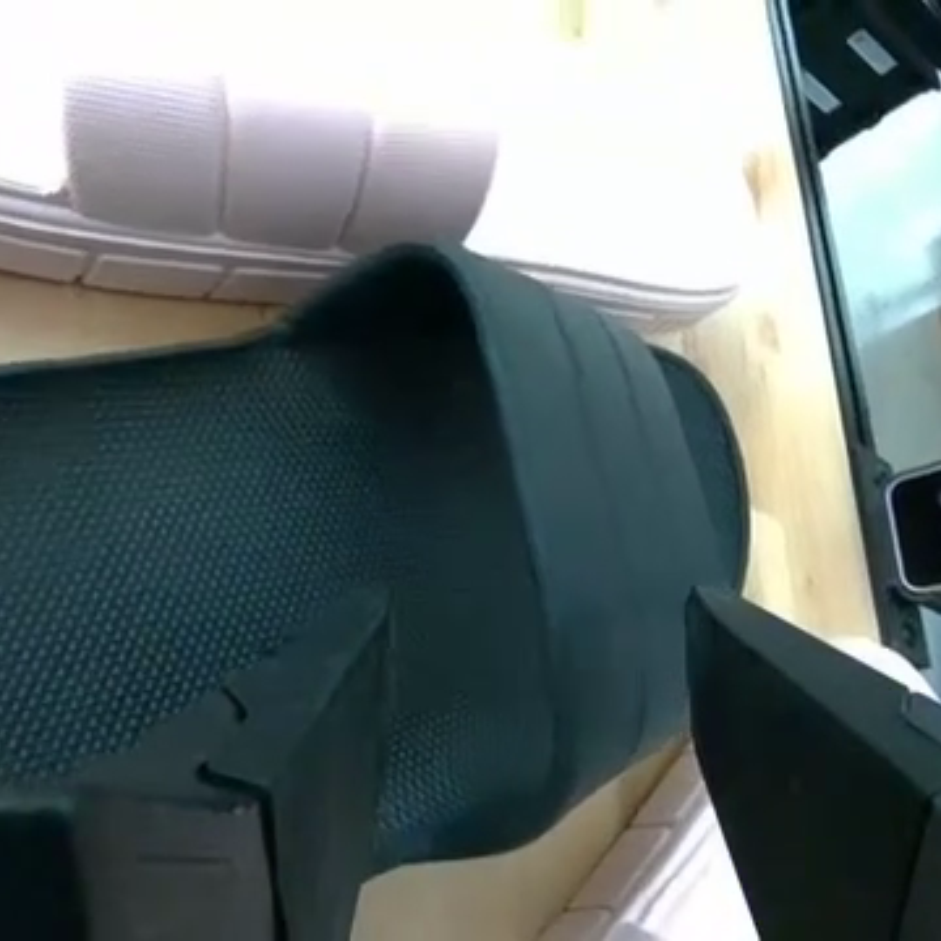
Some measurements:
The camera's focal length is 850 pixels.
If only the black slide at (9, 573) can be moved, which way, right or left, should it go in the camera image to line up with the gripper?
right
If the strap at (594, 435) tows the black slide at (9, 573) behind it, which way is the pair heading in the image, right or left?
right
